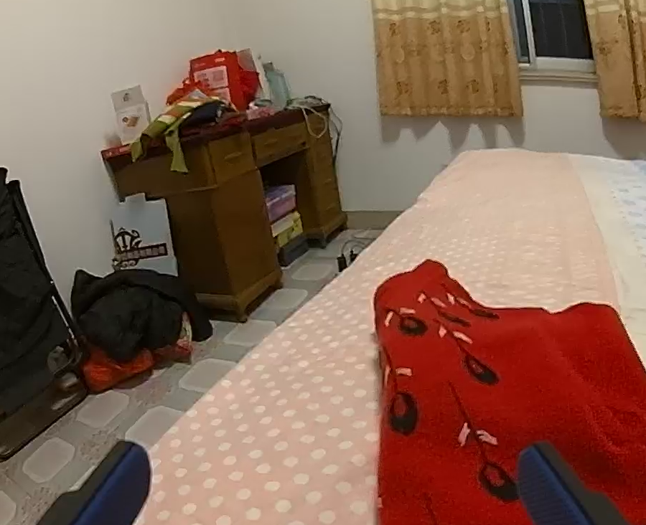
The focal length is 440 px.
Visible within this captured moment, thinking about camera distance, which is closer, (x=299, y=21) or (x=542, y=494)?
(x=542, y=494)

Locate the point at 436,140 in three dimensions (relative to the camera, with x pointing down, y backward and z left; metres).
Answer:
(-0.676, -2.277, -0.608)

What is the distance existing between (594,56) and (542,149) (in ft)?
1.96

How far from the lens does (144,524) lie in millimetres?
226

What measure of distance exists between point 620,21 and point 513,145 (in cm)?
92.0

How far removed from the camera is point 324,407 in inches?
12.68

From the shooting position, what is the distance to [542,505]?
3.00 inches

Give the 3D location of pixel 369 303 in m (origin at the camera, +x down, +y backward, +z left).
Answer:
(0.045, -0.483, -0.051)

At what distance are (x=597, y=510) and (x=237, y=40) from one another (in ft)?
9.38

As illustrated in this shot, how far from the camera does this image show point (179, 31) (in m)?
2.05

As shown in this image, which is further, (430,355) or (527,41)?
(527,41)

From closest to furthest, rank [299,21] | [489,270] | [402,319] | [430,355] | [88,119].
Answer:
[430,355], [402,319], [489,270], [88,119], [299,21]

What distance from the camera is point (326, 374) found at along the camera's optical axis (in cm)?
36.5

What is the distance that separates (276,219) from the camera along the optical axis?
2.08 m

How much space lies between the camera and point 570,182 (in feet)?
2.96

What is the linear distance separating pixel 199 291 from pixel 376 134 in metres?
1.32

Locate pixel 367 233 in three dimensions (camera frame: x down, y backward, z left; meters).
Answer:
(-0.168, -2.511, -0.251)

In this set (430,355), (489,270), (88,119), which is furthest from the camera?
(88,119)

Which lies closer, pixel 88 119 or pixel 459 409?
pixel 459 409

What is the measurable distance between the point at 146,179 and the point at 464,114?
1.55m

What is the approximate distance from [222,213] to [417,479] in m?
1.53

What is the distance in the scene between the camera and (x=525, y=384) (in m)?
0.24

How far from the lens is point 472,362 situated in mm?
258
